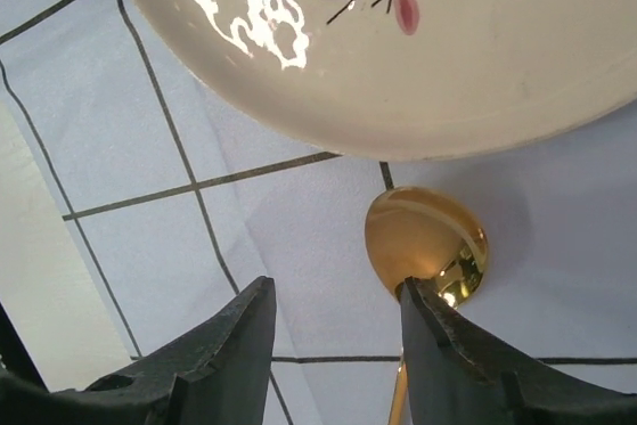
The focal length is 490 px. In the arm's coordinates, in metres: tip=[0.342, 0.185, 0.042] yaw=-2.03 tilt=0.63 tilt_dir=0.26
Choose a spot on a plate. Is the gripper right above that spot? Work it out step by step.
Plate: at (496, 49)
Going straight down, the gripper lands at: (374, 249)
Offset right in the image ≈ 0.035 m
Offset up in the image ≈ 0.067 m
Image right, in the arm's axes = (cos(yaw), sin(yaw)) = (cos(-2.03), sin(-2.03)) = (-0.443, -0.896)
Image up, in the arm's axes = (-sin(yaw), cos(yaw)) = (0.896, -0.443)
Move = offset right * image right + offset up * image up = 0.035 * (-0.443, -0.896) + 0.067 * (0.896, -0.443) = (0.045, -0.061) m
Goal = tip + move = (0.342, 0.185) + (0.045, -0.061) = (0.387, 0.124) m
Length of the move = sqrt(0.045^2 + (-0.061)^2) = 0.076 m
Lined up (within 0.02 m)? 0.076 >= 0.02, so no
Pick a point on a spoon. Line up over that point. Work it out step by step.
Spoon: at (423, 239)
Going straight down, the gripper lands at: (374, 249)
Offset right in the image ≈ 0.022 m
Offset up in the image ≈ 0.016 m
Image right, in the arm's axes = (cos(yaw), sin(yaw)) = (cos(-2.03), sin(-2.03)) = (-0.443, -0.896)
Image up, in the arm's axes = (-sin(yaw), cos(yaw)) = (0.896, -0.443)
Move = offset right * image right + offset up * image up = 0.022 * (-0.443, -0.896) + 0.016 * (0.896, -0.443) = (0.005, -0.027) m
Goal = tip + move = (0.342, 0.185) + (0.005, -0.027) = (0.347, 0.158) m
Length of the move = sqrt(0.005^2 + (-0.027)^2) = 0.027 m
Lined up to begin with (within 0.02 m)? 0.027 >= 0.02, so no
